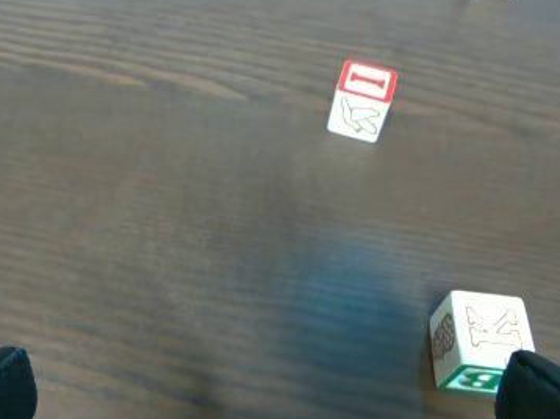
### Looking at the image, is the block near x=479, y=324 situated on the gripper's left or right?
right

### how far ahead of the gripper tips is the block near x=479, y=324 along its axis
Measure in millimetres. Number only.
84

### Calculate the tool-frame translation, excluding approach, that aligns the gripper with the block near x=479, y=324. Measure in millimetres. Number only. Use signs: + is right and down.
[85, 58]

